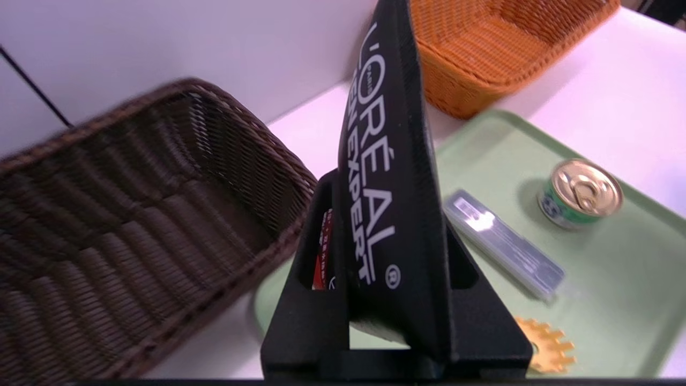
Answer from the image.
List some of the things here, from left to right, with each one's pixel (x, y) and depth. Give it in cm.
- dark brown wicker basket: [124, 232], 32.8 cm
- orange wicker basket: [474, 54], 50.1 cm
- yellow gear-shaped object: [549, 356], 27.4 cm
- small tin can: [578, 193], 33.3 cm
- green tray: [621, 301], 30.9 cm

